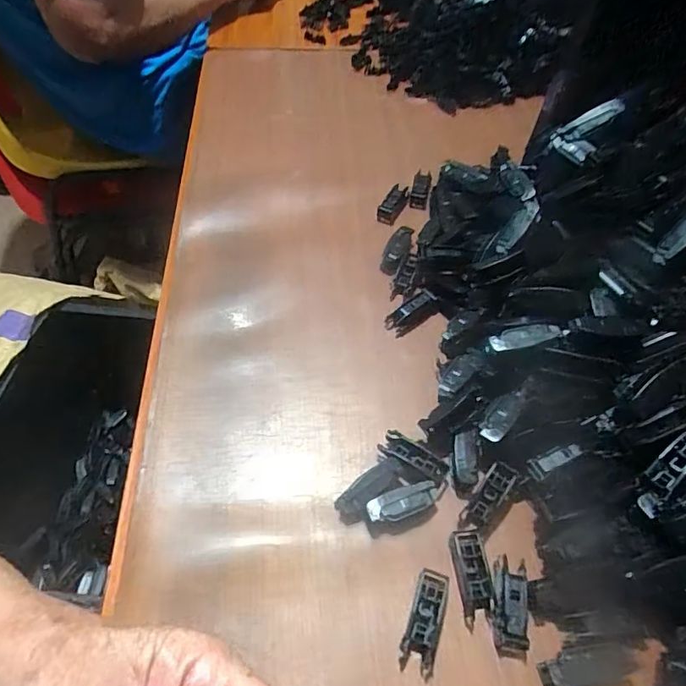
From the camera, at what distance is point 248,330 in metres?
0.41

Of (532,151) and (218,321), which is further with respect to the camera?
(532,151)

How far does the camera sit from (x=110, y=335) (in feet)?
2.74

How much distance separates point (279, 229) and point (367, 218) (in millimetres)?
92

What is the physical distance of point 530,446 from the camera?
335 mm

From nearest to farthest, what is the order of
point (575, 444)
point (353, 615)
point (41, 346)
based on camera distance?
point (353, 615), point (575, 444), point (41, 346)

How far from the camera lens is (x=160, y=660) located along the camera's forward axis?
18.4 cm

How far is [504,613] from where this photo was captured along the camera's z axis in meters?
0.29

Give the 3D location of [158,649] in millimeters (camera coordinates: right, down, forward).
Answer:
(-68, 113, 186)

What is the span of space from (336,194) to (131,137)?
52.1 cm

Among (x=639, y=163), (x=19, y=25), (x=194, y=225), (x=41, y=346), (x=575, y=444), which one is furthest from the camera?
(x=41, y=346)

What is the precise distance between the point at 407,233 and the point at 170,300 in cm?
22.7

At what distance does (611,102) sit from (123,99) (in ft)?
2.20

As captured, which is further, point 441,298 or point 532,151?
point 532,151

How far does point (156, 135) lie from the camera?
877mm

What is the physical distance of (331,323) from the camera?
427 mm

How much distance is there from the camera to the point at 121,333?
833 millimetres

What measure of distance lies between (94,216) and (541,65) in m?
0.81

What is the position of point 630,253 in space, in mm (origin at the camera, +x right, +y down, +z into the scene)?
(210, -65, 367)

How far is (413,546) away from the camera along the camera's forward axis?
1.055 feet

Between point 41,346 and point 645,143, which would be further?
point 41,346

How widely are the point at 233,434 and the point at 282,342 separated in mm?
88

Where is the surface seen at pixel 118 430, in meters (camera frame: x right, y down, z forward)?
(-0.429, 0.168, 0.958)
